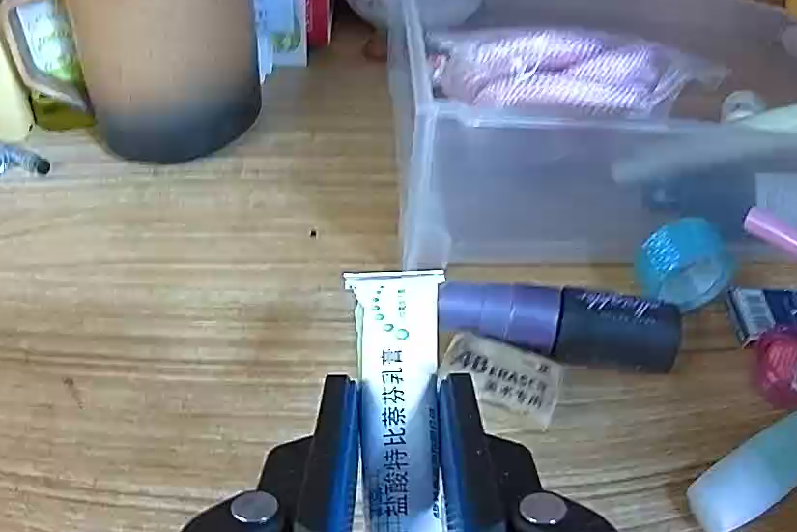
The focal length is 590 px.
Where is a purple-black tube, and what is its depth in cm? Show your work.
Position in the image: (562, 322)
Endpoints: (554, 360), (563, 287)
Span in pixels = sqrt((563 - 554)**2 + (360 - 287)**2) = 74 px
Real span ~ 2.5 cm
Depth = focal length * real span / span in pixels = 590 * 2.5 / 74 = 19.9 cm
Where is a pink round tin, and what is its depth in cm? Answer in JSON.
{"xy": [789, 366], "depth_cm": 19.2}
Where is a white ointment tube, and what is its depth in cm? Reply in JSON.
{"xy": [398, 395], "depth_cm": 12.1}
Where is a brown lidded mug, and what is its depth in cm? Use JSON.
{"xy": [161, 27], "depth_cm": 21.3}
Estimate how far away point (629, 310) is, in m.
0.19
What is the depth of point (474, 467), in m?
0.09
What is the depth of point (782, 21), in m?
0.30
